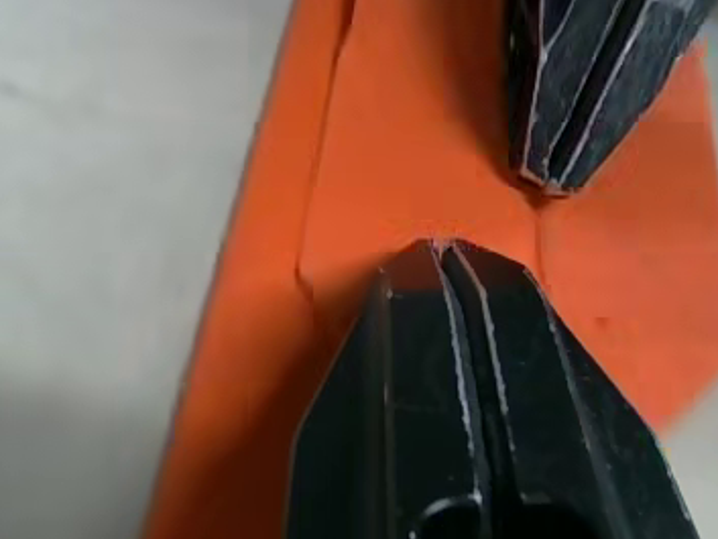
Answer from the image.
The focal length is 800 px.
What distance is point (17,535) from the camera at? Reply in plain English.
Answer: Point (17,535) appears at a camera distance of 79 mm.
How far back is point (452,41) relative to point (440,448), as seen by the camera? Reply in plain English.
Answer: Point (452,41) sits deeper in the scene than point (440,448), by 65 mm.
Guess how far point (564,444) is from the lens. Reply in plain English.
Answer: In this image, the depth of point (564,444) is roughly 62 mm.
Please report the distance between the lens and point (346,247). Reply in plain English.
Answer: The camera sees point (346,247) at a depth of 102 mm.
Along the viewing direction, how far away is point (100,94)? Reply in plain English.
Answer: From where the picture was taken, point (100,94) is about 106 mm away.
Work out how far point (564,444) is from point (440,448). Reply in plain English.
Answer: The distance separating point (564,444) and point (440,448) is roughly 10 mm.
